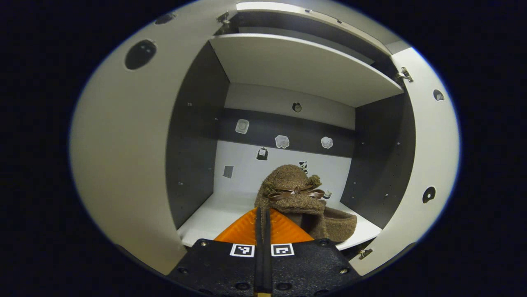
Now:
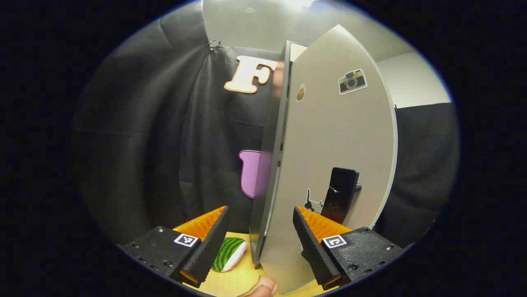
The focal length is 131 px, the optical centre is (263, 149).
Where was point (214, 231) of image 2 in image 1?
on the gripper
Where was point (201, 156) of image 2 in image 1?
hidden
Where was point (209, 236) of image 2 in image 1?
on the gripper
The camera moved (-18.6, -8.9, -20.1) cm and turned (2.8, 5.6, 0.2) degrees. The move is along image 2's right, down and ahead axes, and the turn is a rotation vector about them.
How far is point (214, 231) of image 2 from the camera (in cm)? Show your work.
In image 1: it moves with the camera, so can't triangulate
Estimated depth ≈ 8.3 cm
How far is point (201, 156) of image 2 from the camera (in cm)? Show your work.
In image 1: hidden, so can't triangulate
Estimated depth ≈ 61.1 cm
